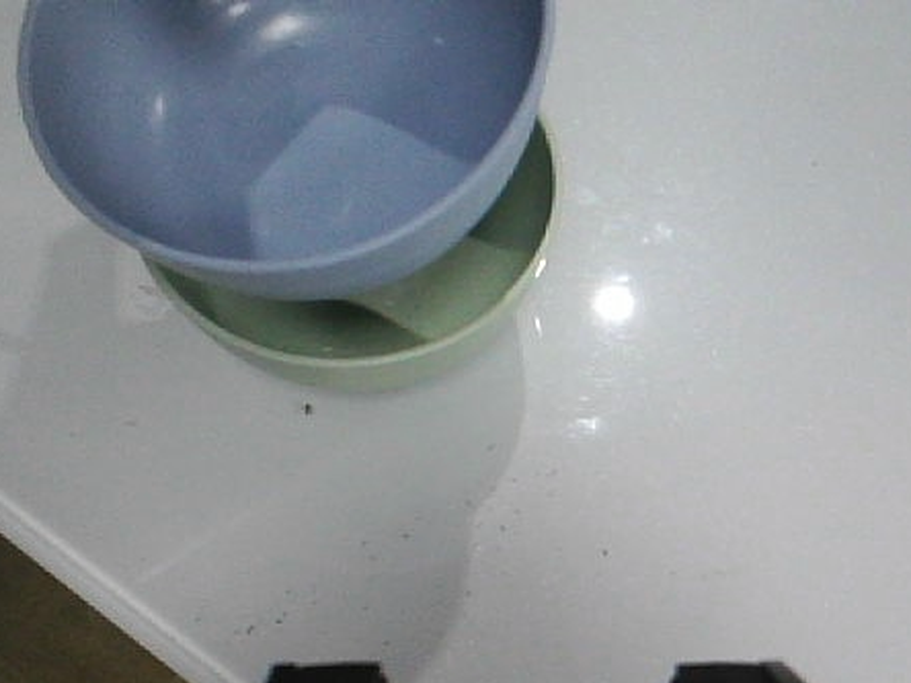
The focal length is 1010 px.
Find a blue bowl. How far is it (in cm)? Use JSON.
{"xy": [278, 148], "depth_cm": 34.9}
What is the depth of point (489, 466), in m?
0.344
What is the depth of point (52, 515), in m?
0.332
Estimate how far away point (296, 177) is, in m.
0.348
